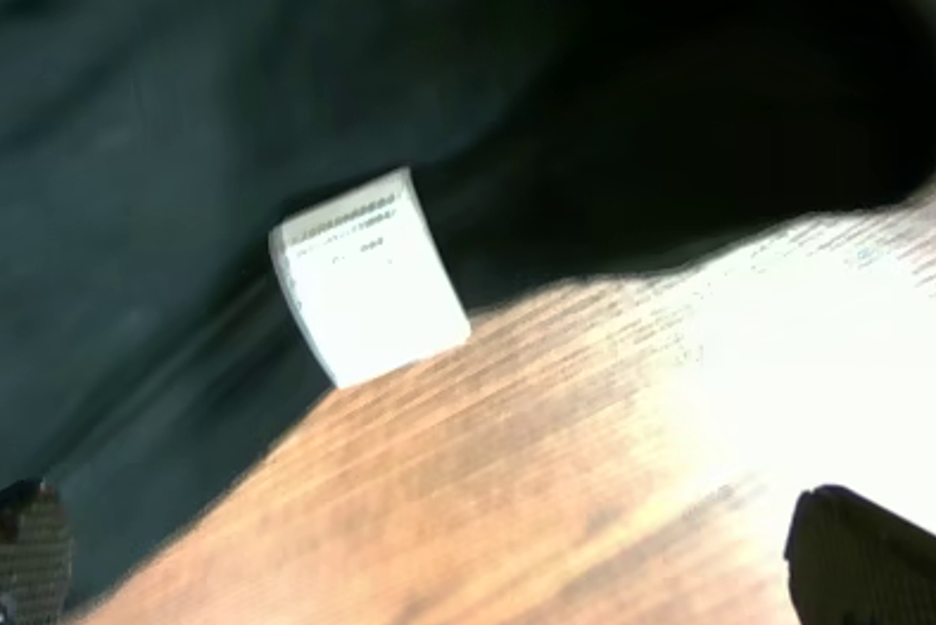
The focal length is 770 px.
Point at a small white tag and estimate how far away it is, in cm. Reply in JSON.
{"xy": [364, 279], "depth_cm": 19.8}
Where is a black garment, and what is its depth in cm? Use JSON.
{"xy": [67, 39], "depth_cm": 19.4}
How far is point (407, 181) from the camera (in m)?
0.190
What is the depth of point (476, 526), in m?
0.238
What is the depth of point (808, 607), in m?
0.091
